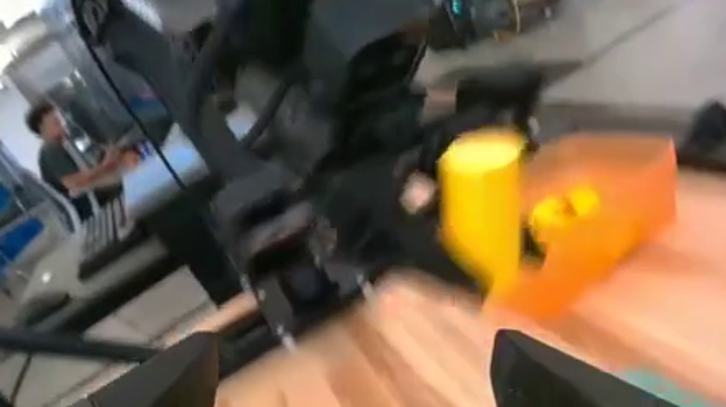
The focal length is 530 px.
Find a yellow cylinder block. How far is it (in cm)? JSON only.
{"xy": [482, 156], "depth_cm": 23.9}
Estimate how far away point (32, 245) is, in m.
3.96
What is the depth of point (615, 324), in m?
0.40
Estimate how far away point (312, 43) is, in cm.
24.9
